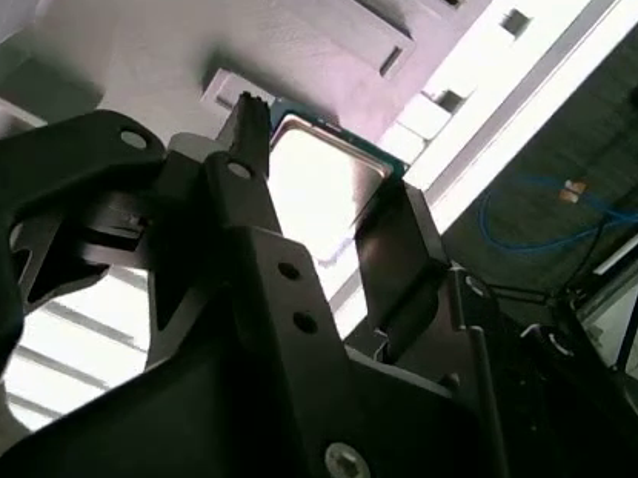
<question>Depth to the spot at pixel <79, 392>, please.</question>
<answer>Approx. 35.4 centimetres</answer>
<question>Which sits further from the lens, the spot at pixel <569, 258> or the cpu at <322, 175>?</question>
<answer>The spot at pixel <569, 258></answer>
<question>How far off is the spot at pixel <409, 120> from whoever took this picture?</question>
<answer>Approx. 26.2 centimetres</answer>
